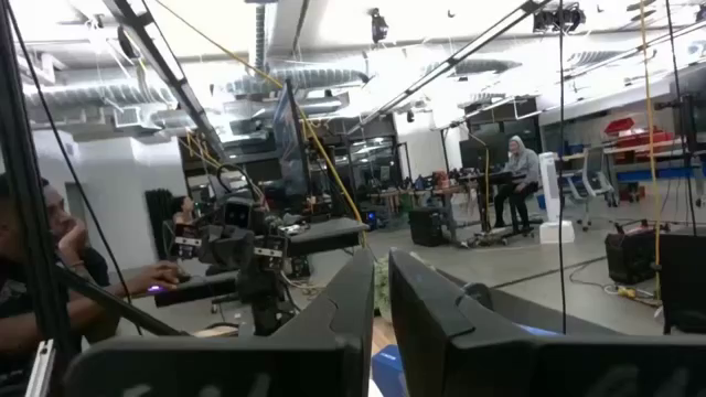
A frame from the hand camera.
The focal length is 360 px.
Between pixel (688, 154) and pixel (481, 66), the one closer to the camera is pixel (688, 154).
The z-distance from the camera to pixel (485, 100) is 5.4 meters.
Comparing how far pixel (531, 171) and pixel (444, 116) are from the camera, the nearer is pixel (531, 171).
From where the picture was taken, pixel (386, 25) is about 3.8 meters away.
The depth of pixel (382, 148) is 5.5 meters.
Measured in 3D, the distance from pixel (481, 66) to pixel (444, 116) is 0.9 meters.
